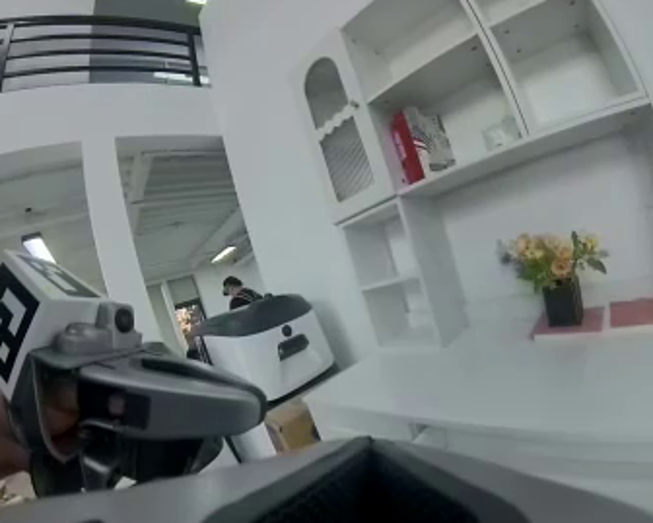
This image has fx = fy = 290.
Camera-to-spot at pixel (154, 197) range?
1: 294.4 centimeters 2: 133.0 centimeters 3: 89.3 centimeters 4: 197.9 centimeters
1: 294.4 centimeters
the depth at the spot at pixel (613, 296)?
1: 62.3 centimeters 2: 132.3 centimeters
1: 62.3 centimeters
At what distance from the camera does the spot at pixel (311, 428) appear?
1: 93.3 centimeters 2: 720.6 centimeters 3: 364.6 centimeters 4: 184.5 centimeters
1: 93.3 centimeters
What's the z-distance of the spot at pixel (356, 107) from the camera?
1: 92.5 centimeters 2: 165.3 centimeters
1: 92.5 centimeters
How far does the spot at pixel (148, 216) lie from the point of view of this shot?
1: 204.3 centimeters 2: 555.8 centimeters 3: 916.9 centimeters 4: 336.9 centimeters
4: 336.9 centimeters
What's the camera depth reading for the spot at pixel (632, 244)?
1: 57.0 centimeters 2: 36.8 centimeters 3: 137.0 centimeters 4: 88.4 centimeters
1: 57.0 centimeters
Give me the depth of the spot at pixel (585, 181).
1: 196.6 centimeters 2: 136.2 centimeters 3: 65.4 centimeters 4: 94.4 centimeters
3: 65.4 centimeters
